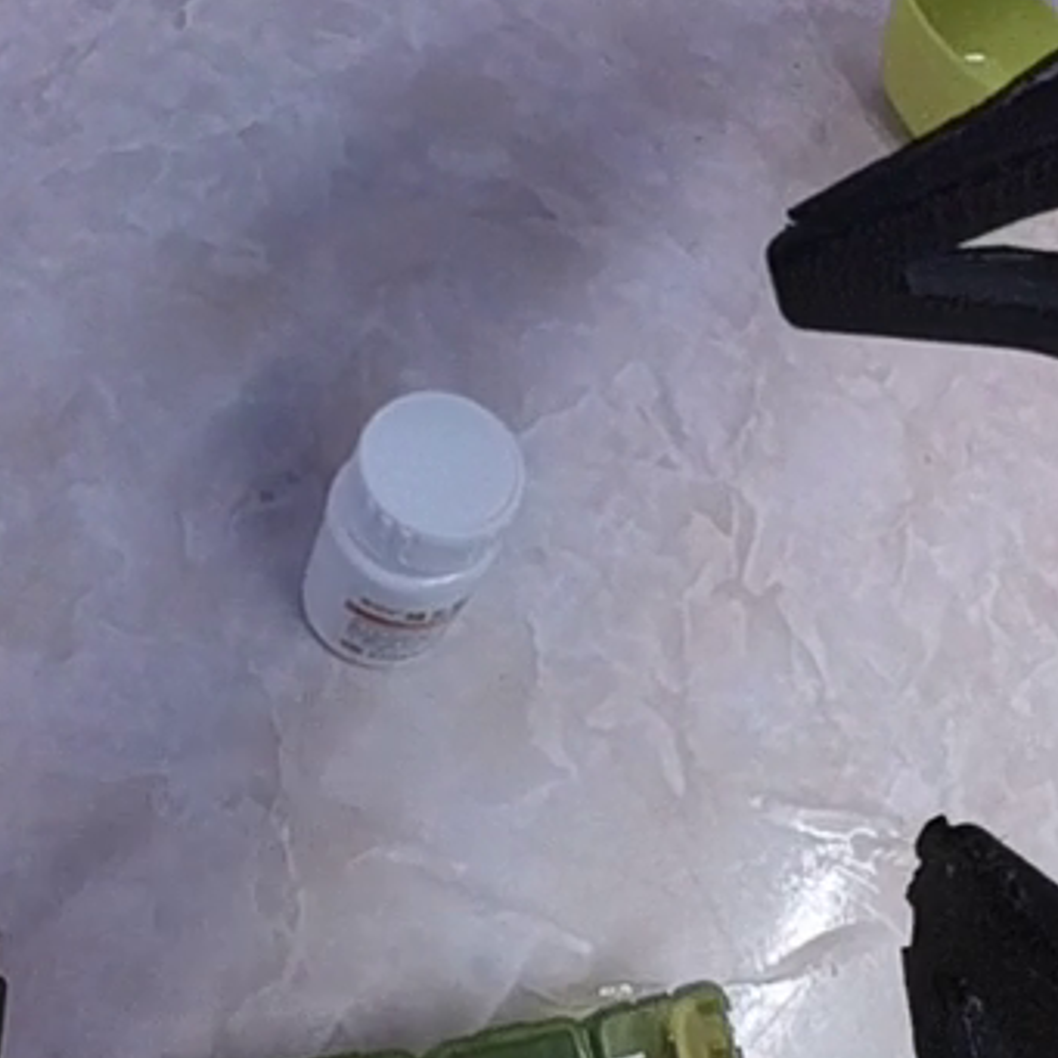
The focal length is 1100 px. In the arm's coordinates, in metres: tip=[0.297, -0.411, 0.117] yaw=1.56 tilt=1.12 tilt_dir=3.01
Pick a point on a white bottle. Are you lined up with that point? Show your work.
White bottle: at (426, 491)
Going straight down, the gripper lands at: (312, 996)
Offset right in the image ≈ 0.009 m
Offset up in the image ≈ 0.076 m
Image right, in the arm's axes = (cos(yaw), sin(yaw)) = (cos(1.56), sin(1.56)) = (0.011, 1.000)
Image up, in the arm's axes = (-sin(yaw), cos(yaw)) = (-1.000, 0.011)
Move = offset right · image right + offset up · image up = 0.009 · (0.011, 1.000) + 0.076 · (-1.000, 0.011) = (-0.076, 0.010) m
Target = tip + move = (0.297, -0.411) + (-0.076, 0.010) = (0.221, -0.401) m
Length of the move = √((-0.076)² + 0.010²) = 0.077 m
Lined up (within 0.02 m)? 0.077 ≥ 0.02, so no
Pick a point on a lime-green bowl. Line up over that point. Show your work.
Lime-green bowl: at (1000, 32)
Going straight down, the gripper lands at: (312, 996)
Offset right in the image ≈ 0.257 m
Offset up in the image ≈ 0.330 m
Image right, in the arm's axes = (cos(yaw), sin(yaw)) = (cos(1.56), sin(1.56)) = (0.011, 1.000)
Image up, in the arm's axes = (-sin(yaw), cos(yaw)) = (-1.000, 0.011)
Move = offset right · image right + offset up · image up = 0.257 · (0.011, 1.000) + 0.330 · (-1.000, 0.011) = (-0.327, 0.261) m
Target = tip + move = (0.297, -0.411) + (-0.327, 0.261) = (-0.030, -0.150) m
Length of the move = √((-0.327)² + 0.261²) = 0.418 m
Already lined up (within 0.02 m)? 0.418 ≥ 0.02, so no
